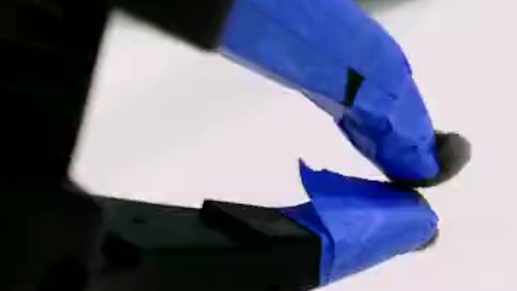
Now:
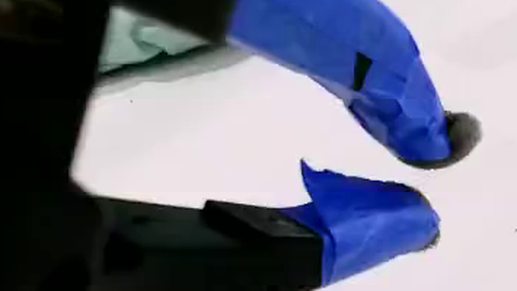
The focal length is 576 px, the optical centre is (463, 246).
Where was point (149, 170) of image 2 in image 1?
[248, 127]
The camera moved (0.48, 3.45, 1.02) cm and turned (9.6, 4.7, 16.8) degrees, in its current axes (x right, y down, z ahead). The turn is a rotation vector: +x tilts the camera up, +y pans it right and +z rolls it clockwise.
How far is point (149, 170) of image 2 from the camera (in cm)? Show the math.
Same point in image 1: (248, 127)
Lens distortion: small
With the camera's turn undone = (248, 127) rotated by (-9.6, -4.7, -16.8) degrees = (184, 297)
Parallax in y = 297 − 170 = 127 px
Pixels from centre = 297 − 246 = 51 px
Depth = (focal length × move down − pixels from centre × move ahead) ÷ parallax = (576 × 3.45 − 51 × 1.02) ÷ 127 = (1987.2 − 52.02) ÷ 127 = 1935.18 ÷ 127 = 15.2 cm
